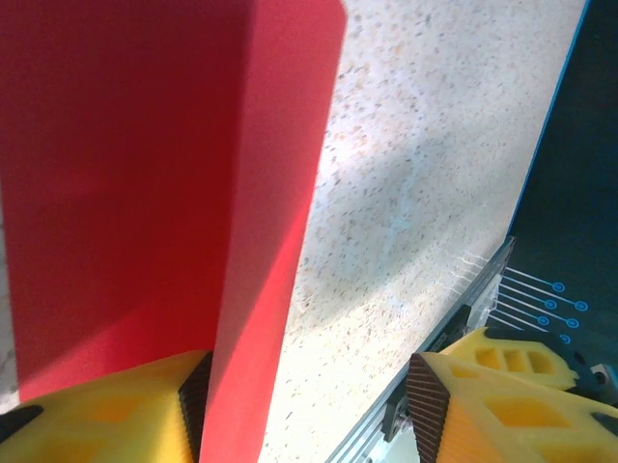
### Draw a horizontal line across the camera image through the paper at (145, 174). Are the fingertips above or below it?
Below.

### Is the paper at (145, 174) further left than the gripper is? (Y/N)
Y.

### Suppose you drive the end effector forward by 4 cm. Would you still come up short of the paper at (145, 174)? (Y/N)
N.

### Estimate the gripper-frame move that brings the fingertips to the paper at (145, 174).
Left: 4.0 cm, then up: 4.5 cm, then forward: 1.6 cm.

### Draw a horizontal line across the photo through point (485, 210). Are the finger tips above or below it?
Below.

